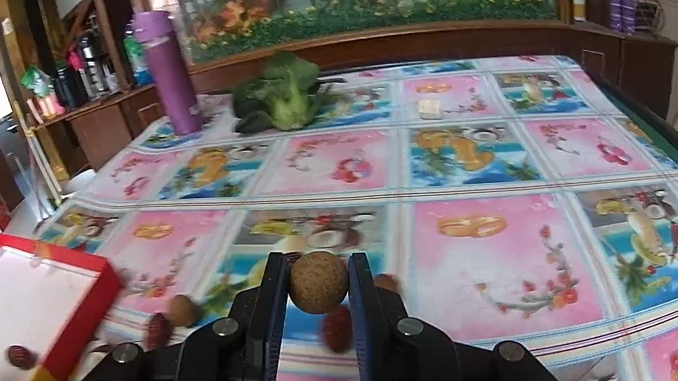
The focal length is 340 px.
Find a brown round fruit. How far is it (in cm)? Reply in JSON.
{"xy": [319, 277], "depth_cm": 11.4}
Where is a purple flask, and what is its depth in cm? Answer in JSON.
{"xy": [152, 28], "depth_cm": 45.4}
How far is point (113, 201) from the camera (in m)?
0.386
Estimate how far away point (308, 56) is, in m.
1.250
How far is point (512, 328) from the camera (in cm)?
15.2
